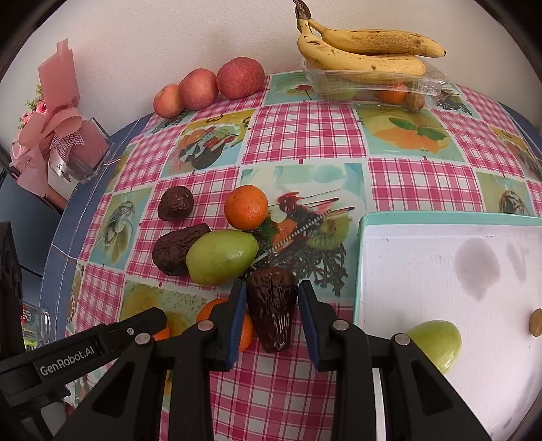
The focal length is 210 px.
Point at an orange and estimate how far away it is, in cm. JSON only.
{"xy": [246, 207], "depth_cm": 14.3}
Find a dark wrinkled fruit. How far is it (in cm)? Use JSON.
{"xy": [271, 305], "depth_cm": 11.0}
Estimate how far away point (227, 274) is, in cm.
12.8
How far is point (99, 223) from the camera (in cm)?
24.2
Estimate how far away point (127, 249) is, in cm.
19.7
